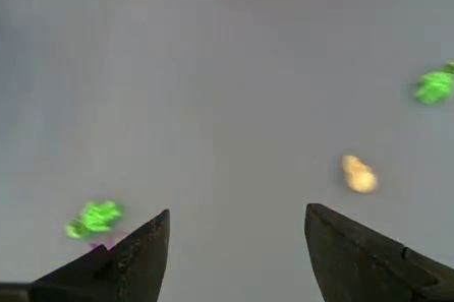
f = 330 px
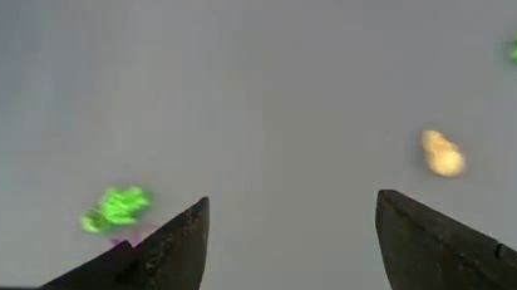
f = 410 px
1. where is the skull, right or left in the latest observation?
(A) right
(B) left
(A) right
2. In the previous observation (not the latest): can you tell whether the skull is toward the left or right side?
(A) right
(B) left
(A) right
